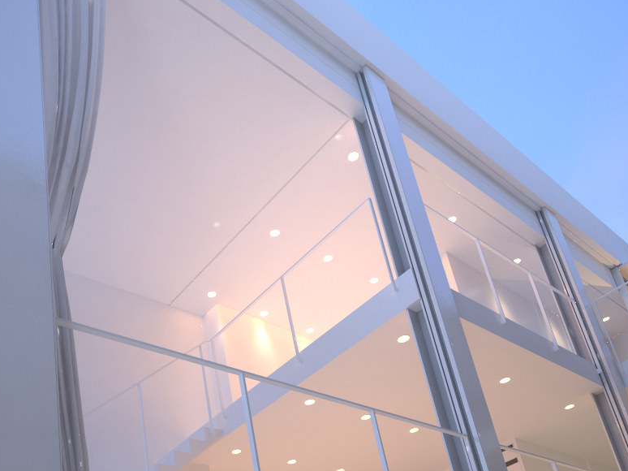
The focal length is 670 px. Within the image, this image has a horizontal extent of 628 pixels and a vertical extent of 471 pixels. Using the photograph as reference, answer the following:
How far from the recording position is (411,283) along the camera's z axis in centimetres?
309

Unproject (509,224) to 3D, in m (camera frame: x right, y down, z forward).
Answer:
(1.28, -0.05, 4.72)

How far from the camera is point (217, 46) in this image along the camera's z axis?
11.1 ft

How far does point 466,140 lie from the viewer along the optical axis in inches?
174

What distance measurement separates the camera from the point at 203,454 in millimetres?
3825

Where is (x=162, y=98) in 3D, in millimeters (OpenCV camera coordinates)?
(-712, -600, 3503)

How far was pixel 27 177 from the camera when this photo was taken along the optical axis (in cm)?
171

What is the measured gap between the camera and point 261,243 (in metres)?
4.37

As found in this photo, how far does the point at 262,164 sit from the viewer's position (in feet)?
12.8

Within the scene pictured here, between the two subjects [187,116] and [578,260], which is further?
[578,260]

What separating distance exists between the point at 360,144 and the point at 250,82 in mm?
607

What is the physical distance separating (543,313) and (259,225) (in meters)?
1.75

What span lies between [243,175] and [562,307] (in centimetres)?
231

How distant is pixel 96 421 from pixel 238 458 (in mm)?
899

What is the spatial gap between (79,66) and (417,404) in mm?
2467

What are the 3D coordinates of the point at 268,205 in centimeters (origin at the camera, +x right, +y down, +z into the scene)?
(-26, -16, 415)

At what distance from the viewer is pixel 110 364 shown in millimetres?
3953

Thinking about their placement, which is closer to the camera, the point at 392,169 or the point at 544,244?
the point at 392,169

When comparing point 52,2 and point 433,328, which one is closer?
point 52,2

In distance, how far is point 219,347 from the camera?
4.52 meters

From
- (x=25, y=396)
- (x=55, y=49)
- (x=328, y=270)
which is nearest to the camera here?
(x=25, y=396)

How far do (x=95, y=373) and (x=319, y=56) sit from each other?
6.66 ft

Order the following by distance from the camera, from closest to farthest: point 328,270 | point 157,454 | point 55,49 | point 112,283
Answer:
point 55,49 < point 157,454 < point 112,283 < point 328,270
